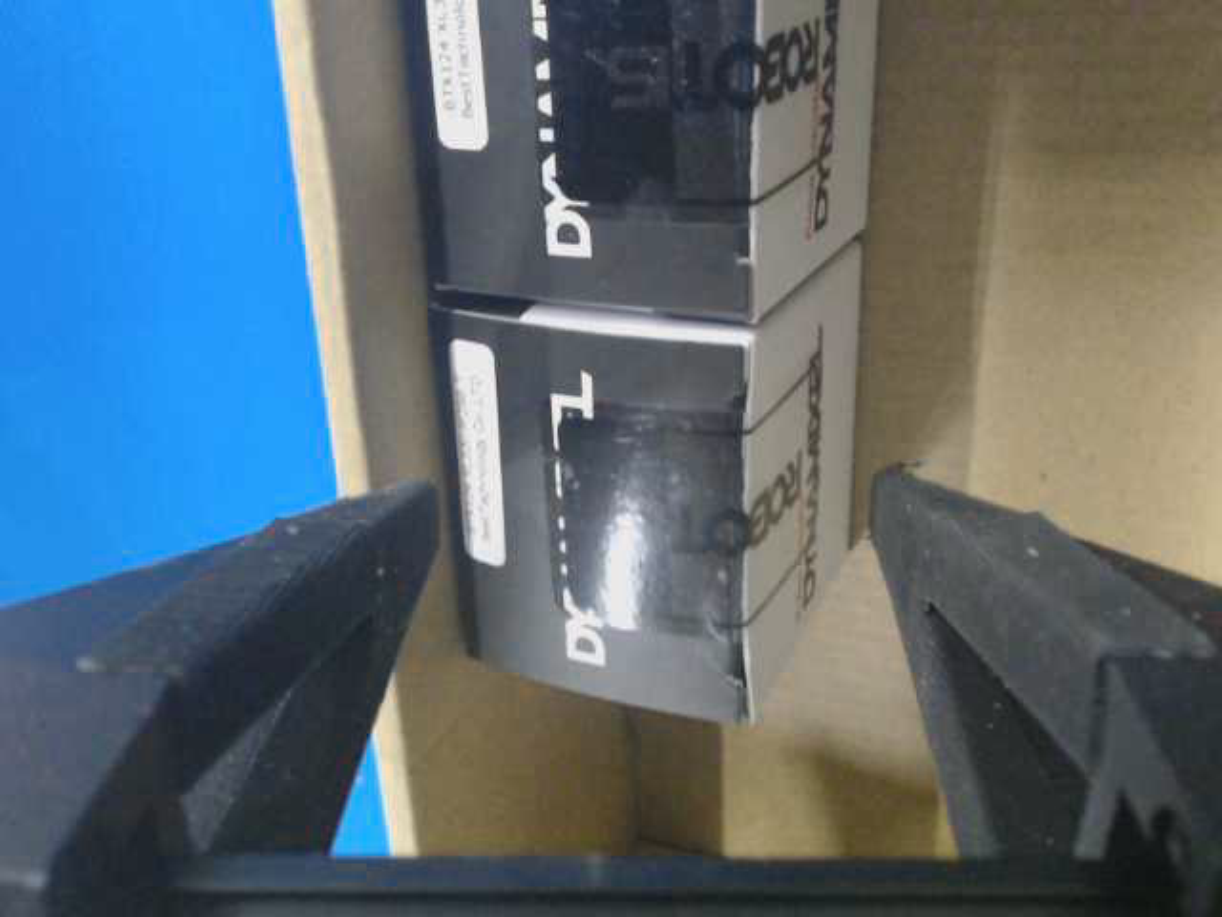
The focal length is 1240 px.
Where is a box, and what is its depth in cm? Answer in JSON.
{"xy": [638, 153], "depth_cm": 15.0}
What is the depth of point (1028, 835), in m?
0.120
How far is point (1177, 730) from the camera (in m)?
0.082
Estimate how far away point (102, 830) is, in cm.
7.4
